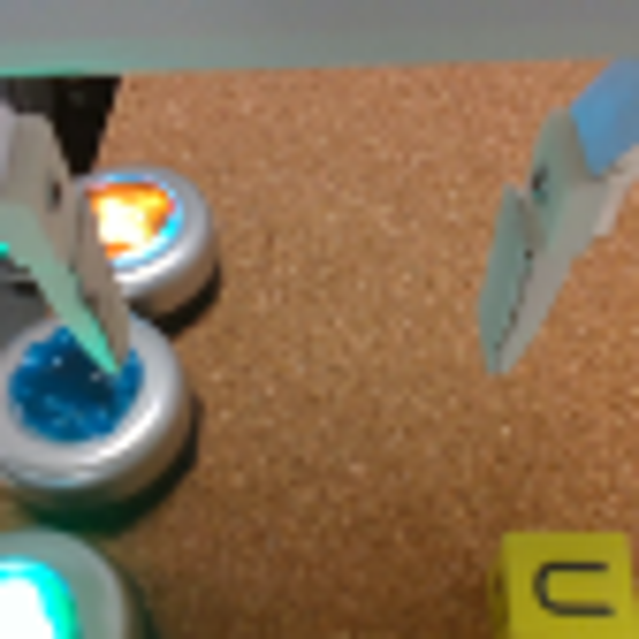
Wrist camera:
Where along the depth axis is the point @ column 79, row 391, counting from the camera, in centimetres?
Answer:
25.2 centimeters.
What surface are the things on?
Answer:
A brown, speckled, cork-like surface
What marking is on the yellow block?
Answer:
A dark U-shaped mark, turned sideways
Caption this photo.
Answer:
Gripper jaws hover over a brown speckled surface with round silver objects on the left and a yellow block at the lower right.
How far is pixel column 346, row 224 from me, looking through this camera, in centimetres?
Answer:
35.0 centimeters.
